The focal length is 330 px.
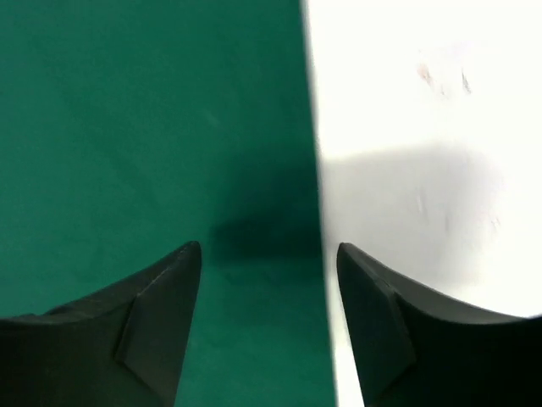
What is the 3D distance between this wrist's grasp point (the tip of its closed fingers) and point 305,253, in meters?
0.021

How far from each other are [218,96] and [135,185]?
5.9cm

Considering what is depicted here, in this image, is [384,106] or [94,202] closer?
[384,106]

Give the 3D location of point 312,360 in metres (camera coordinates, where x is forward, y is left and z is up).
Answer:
(0.169, -0.022, -0.081)

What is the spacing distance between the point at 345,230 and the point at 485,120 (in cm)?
7.1

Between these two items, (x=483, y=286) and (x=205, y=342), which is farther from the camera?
(x=205, y=342)

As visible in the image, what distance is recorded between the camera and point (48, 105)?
0.158m

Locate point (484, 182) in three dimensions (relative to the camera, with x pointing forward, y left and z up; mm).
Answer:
(137, -89, 8)

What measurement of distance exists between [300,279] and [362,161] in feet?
0.204

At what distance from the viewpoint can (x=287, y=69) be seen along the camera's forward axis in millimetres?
138

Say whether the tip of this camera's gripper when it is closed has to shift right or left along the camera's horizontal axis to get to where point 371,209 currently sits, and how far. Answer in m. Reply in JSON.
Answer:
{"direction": "right", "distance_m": 0.048}

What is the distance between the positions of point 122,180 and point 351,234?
0.112m

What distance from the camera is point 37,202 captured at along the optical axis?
0.172 m

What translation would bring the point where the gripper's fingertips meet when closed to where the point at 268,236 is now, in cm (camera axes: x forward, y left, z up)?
(0.7, -0.2, 0.3)

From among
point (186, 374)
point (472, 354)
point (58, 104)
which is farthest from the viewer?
point (186, 374)

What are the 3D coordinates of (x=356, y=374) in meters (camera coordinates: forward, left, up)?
(0.167, -0.044, -0.087)

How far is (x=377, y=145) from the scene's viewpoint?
0.140 m

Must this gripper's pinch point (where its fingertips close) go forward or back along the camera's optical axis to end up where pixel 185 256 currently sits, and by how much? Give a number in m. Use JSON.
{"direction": "back", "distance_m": 0.022}

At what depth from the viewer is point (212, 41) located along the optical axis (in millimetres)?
140

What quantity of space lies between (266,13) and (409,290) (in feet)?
0.381

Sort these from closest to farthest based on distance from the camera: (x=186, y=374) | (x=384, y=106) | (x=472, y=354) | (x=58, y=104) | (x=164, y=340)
(x=472, y=354) → (x=164, y=340) → (x=384, y=106) → (x=58, y=104) → (x=186, y=374)

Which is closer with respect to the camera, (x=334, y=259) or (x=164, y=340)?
(x=164, y=340)

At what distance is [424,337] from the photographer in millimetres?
63

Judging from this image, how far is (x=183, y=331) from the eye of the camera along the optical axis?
0.122m

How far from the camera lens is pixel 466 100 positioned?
5.16 inches

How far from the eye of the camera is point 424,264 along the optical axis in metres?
0.149

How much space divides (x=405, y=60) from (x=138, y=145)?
0.121 metres
